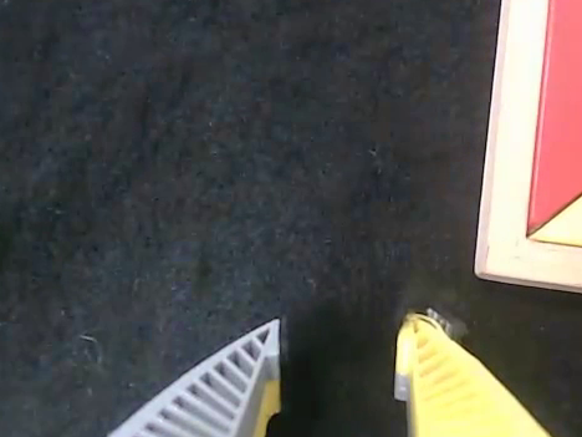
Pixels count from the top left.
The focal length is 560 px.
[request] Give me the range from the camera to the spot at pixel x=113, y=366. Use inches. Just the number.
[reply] 5.2
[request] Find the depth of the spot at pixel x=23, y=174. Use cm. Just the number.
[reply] 14.4
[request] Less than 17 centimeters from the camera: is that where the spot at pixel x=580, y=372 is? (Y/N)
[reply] Y
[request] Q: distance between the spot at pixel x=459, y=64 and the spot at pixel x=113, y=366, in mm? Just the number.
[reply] 112
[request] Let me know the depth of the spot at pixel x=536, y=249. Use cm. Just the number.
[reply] 13.4
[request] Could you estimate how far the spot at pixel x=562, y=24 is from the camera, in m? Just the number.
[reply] 0.141
